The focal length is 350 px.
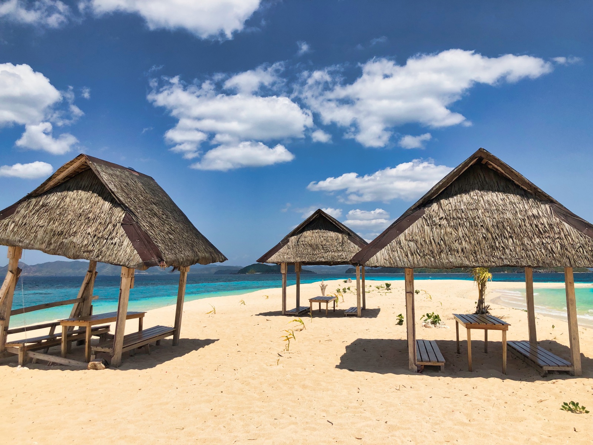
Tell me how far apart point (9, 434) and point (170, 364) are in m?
3.16

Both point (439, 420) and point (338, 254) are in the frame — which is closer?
point (439, 420)

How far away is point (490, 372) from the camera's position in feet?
22.0

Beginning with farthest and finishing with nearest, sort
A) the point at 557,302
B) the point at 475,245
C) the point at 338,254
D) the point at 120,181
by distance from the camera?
the point at 557,302 > the point at 338,254 > the point at 120,181 > the point at 475,245

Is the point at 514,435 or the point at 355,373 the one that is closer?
the point at 514,435

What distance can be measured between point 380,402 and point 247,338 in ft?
17.1

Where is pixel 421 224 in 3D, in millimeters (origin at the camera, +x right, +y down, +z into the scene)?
(2493, 33, 7047)

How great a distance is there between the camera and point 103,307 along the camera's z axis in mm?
27812

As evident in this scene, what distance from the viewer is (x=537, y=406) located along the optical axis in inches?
204

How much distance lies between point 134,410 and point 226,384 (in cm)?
156

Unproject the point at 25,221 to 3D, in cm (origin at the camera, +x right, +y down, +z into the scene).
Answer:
(-591, -1, 771)

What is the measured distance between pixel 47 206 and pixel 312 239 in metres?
8.54

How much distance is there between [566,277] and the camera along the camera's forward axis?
6703 millimetres

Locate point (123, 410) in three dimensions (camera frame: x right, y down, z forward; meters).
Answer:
(-2.49, 2.71, 5.11)

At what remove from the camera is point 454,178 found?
24.1 ft

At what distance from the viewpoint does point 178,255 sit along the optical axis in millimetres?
7605

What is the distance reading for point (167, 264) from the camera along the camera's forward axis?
268 inches

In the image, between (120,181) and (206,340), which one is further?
(206,340)

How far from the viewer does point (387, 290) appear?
77.2ft

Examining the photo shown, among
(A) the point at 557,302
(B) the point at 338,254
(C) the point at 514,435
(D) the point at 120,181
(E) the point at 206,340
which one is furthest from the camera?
(A) the point at 557,302

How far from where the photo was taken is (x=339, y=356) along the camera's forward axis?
26.2 feet

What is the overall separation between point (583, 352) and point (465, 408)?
4.98m

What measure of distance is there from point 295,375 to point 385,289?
1871 centimetres
